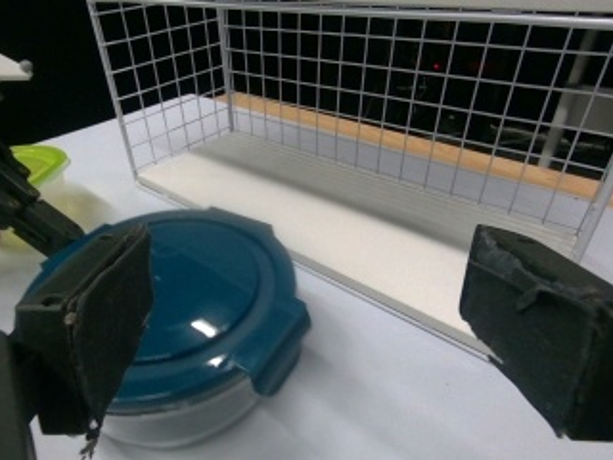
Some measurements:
Operator: What's the additional depth of point x=435, y=160 compared with point x=8, y=69 in centimetres?
Robot: Approximately 25 cm.
Operator: What's the additional depth of point x=301, y=207 compared with point x=416, y=299 in centimetres?
Robot: Approximately 9 cm.
Operator: What's the additional depth of point x=405, y=298 compared with point x=236, y=313 in centimetres?
Robot: Approximately 9 cm.
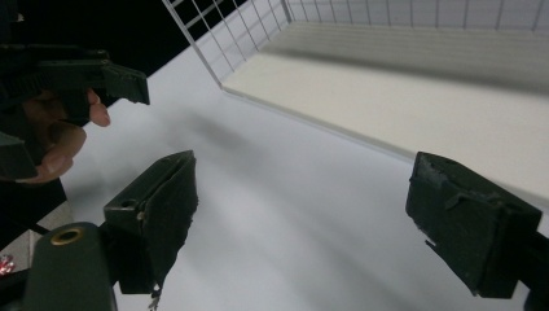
Operator: What's the additional depth of point x=179, y=110 compared with point x=321, y=92 in centimetres?
Robot: Approximately 12 cm.
Operator: What's the additional depth of point x=466, y=31 compared with point x=394, y=296 in centimetres?
Robot: Approximately 10 cm.
Operator: What's the additional depth of point x=260, y=150 compared with point x=286, y=239 in centimetres?
Robot: Approximately 7 cm.
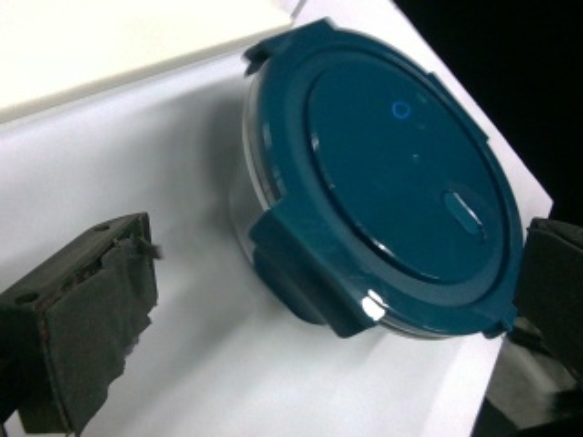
Operator: What's the additional depth of point x=82, y=212 compared with point x=257, y=182 in centimetres?
Robot: Approximately 2 cm.
Operator: What's the additional depth of point x=177, y=53 compared with point x=454, y=257 in centimetres?
Robot: Approximately 5 cm.
Operator: What's the additional depth of point x=173, y=153 compared with point x=359, y=170 in centimetres?
Robot: Approximately 5 cm.
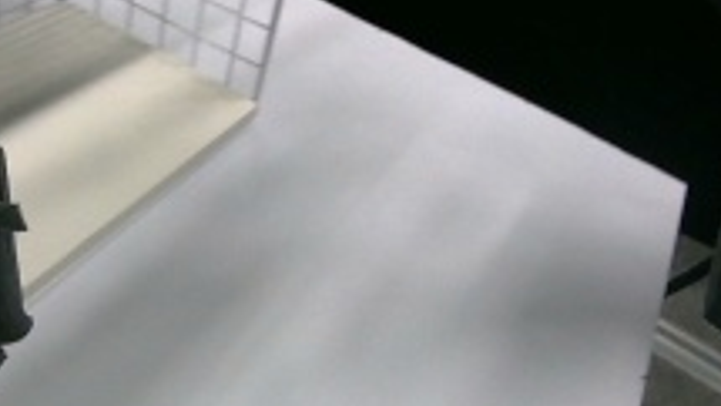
Operator: What's the additional depth of point x=672, y=330 compared with point x=615, y=256 in centimetres?
Robot: Approximately 90 cm.
Operator: What's the additional depth of point x=209, y=307 compared with point x=41, y=380 in centimetres?
Robot: Approximately 5 cm.
